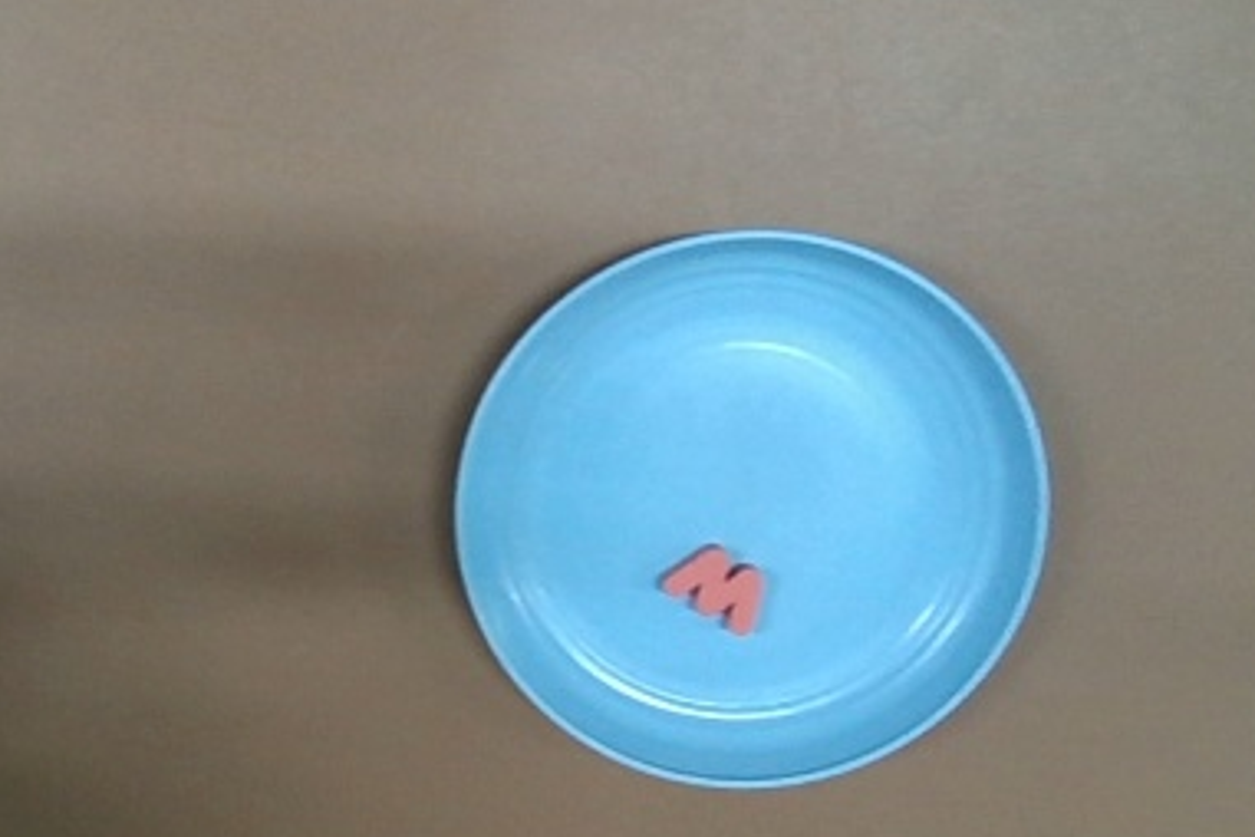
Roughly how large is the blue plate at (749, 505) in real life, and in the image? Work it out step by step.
Actual span ≈ 19.6 cm
Edge pixels: (459, 509), (1045, 509)
Span in pixels = 1045 - 459 = 586 px
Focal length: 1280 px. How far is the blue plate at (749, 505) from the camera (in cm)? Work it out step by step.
Depth = focal length * actual span / span in pixels = 1280 * 19.6 / 586 = 42.8 cm
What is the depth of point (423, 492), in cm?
46.6
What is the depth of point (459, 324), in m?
0.448
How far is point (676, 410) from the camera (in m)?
0.442
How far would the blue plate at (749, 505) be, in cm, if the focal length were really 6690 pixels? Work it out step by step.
Depth = focal length * actual span / span in pixels = 6690 * 19.6 / 586 = 223.8 cm
